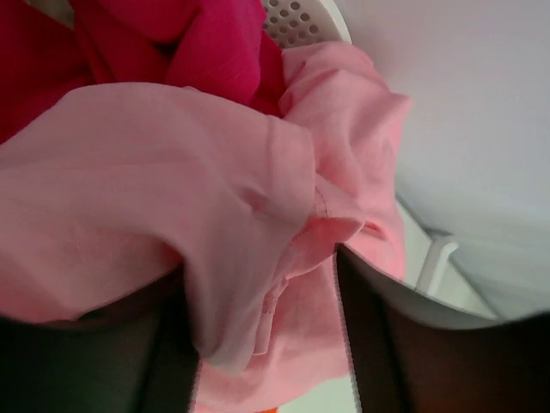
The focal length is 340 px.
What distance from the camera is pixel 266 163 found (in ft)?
0.422

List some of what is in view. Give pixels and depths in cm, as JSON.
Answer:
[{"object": "white perforated basket", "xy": [296, 22], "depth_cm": 26.1}]

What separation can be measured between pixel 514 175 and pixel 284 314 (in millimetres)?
304

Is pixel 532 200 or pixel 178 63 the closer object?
pixel 178 63

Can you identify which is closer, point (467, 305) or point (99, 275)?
point (99, 275)

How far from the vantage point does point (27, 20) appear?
15.0 cm

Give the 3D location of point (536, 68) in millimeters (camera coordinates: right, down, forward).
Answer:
(172, -94, 222)

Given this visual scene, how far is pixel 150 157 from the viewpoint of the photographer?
10.9 cm

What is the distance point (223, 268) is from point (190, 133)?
0.159 feet

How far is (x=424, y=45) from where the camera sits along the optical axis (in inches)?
9.69

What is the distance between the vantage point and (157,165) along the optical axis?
4.31 inches

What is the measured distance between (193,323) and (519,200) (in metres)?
0.393

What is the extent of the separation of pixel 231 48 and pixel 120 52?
1.99 inches

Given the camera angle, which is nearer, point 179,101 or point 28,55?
point 179,101

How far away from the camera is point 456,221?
482mm

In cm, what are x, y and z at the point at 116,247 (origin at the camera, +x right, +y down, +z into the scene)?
(-5.3, 1.2, 10.9)

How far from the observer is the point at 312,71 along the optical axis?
20.8 centimetres

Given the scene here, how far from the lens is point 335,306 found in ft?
0.517
